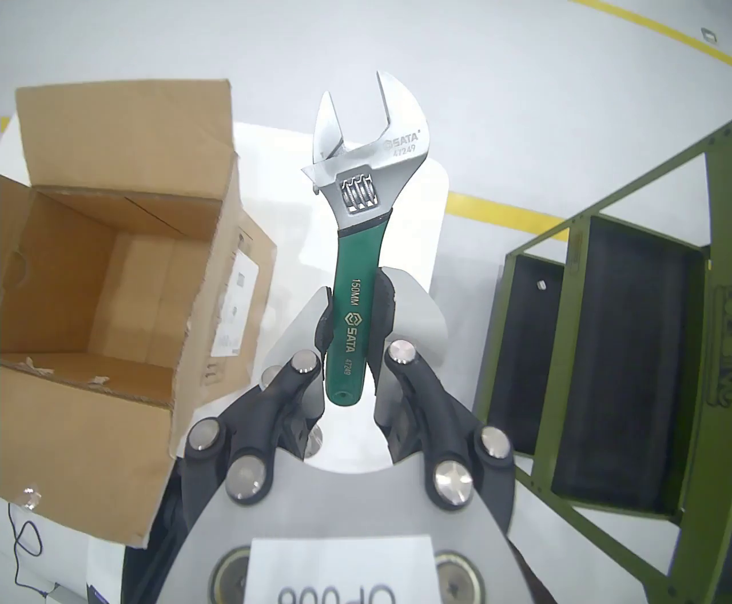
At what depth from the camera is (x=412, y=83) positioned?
4.353 feet

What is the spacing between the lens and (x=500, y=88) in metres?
1.318

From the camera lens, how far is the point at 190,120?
0.281 m

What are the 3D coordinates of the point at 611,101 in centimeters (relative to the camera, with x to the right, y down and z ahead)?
(138.6, -102.3, 132.1)

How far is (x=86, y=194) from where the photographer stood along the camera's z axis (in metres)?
0.326

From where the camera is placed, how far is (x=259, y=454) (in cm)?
6.1

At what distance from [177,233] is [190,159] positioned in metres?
0.185

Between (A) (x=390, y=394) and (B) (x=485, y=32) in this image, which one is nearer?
(A) (x=390, y=394)

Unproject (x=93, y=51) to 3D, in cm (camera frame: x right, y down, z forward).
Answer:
(-146.7, -134.0, 134.5)

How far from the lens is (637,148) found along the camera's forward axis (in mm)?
1256

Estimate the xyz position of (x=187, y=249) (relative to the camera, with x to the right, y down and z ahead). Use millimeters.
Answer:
(-295, -72, 475)

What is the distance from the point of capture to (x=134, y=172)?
30.8 cm

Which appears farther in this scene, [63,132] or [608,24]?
[608,24]

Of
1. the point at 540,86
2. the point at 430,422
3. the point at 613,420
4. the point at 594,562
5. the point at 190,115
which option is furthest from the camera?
the point at 540,86

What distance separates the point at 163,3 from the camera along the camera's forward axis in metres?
1.444

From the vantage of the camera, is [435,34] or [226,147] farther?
[435,34]

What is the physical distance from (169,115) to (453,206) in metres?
1.065

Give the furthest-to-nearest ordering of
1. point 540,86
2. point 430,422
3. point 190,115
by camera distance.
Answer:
point 540,86, point 190,115, point 430,422

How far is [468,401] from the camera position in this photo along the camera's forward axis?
97.9 centimetres

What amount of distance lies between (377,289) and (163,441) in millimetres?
296

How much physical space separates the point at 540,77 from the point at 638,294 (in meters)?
1.388

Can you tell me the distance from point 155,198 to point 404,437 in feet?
1.251

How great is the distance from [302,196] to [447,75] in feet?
4.449
